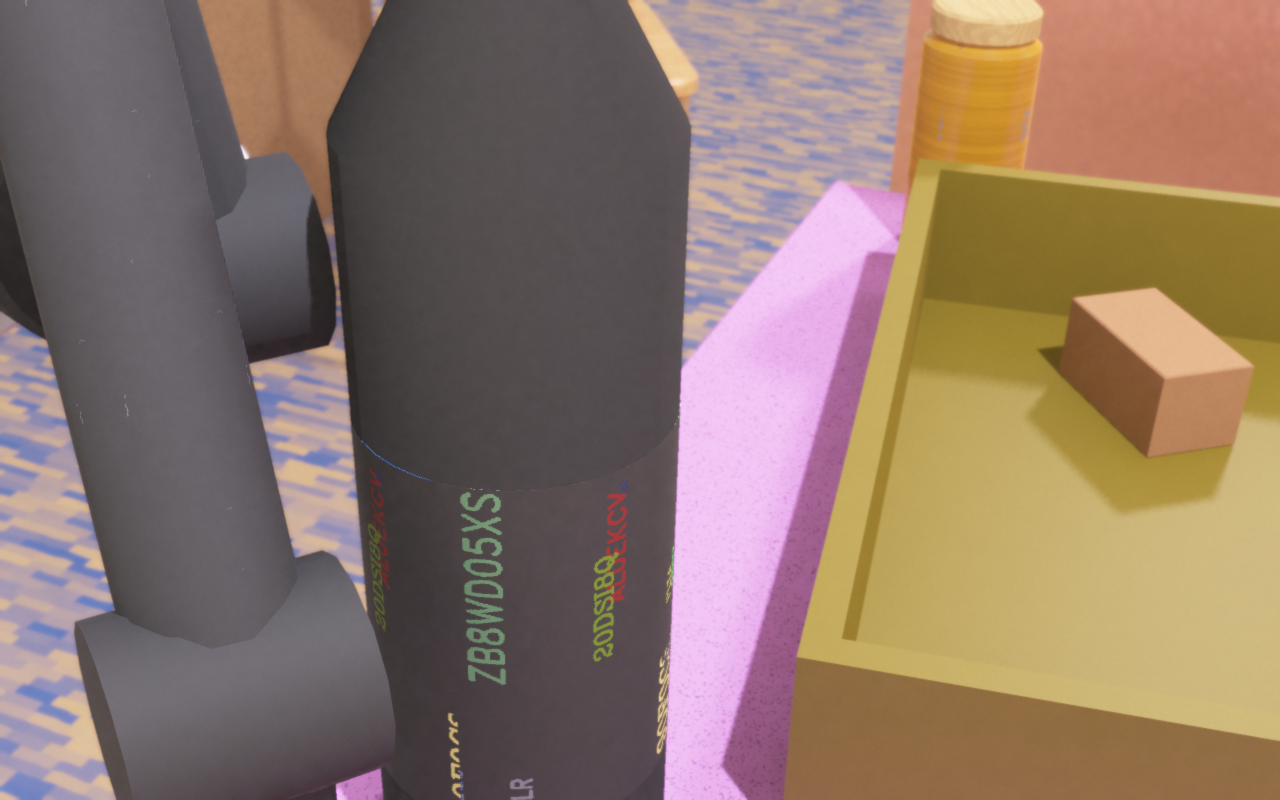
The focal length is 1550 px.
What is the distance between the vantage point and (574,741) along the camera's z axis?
1.394 feet

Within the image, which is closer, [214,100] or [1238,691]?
[214,100]

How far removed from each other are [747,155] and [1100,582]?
264.9 cm

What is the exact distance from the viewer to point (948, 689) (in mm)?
443

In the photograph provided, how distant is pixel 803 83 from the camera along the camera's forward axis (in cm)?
357.8

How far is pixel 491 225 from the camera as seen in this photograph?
1.125 ft

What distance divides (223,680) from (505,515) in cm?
8.0

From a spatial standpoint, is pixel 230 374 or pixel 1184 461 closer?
pixel 230 374

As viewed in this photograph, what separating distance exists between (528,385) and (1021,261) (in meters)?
0.481

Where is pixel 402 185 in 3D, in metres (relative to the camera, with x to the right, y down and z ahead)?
(-0.052, -0.047, 0.344)

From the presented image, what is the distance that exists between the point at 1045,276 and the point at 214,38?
195.0 centimetres

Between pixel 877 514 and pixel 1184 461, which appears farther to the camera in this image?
pixel 1184 461

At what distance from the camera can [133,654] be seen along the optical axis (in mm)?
333

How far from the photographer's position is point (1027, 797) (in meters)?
0.456

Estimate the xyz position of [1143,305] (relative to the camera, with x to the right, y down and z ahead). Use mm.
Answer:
(233, -44, 718)

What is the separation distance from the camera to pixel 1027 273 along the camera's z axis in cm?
79.0

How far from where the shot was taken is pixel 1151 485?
0.663 m
